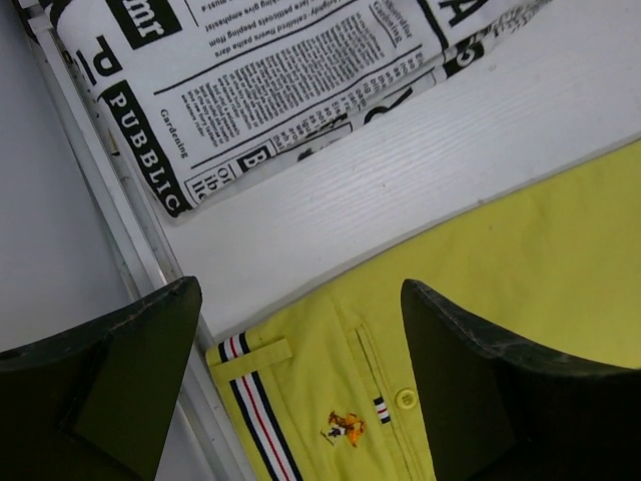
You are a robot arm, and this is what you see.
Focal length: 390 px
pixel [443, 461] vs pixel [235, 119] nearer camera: Pixel [443, 461].
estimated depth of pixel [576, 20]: 295 millimeters.
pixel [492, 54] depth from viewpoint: 288 millimeters.
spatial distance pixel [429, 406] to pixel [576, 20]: 327 millimeters.
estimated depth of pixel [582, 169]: 290 millimeters.
